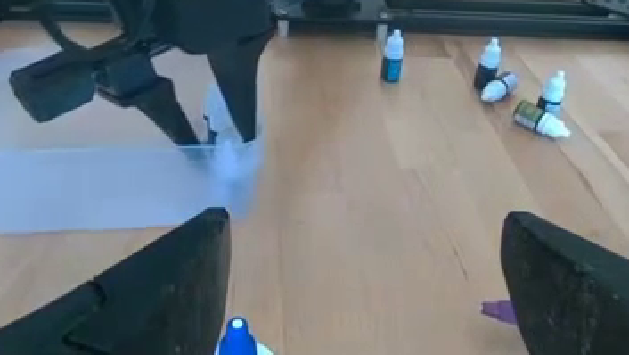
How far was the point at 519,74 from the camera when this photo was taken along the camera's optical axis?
0.573 metres

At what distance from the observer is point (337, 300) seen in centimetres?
33.6

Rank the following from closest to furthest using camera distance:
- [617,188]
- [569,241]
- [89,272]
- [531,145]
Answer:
[569,241], [89,272], [617,188], [531,145]

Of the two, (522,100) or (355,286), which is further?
(522,100)

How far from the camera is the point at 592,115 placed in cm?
51.9

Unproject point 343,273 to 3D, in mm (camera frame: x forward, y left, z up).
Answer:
(353, -17, -58)

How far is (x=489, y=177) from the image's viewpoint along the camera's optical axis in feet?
1.437

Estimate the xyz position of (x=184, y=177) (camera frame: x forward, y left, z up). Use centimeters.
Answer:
(34.2, 7.7, 0.0)

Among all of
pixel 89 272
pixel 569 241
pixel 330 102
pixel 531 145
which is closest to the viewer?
pixel 569 241

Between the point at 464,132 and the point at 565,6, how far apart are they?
0.321 meters

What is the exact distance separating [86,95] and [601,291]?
264mm

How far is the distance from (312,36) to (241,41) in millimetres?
302

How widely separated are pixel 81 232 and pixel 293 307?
0.144 metres

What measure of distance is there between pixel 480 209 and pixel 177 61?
245mm

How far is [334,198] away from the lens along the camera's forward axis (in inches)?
15.98

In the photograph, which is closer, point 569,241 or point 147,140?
point 569,241

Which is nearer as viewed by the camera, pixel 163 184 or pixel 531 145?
pixel 163 184

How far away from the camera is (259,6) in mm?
282

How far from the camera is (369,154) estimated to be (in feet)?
1.478

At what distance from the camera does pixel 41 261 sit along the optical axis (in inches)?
13.50

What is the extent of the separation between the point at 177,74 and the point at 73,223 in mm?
133

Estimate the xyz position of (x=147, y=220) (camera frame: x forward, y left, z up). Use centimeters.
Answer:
(36.6, 10.6, -2.7)

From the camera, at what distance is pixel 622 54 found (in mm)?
627
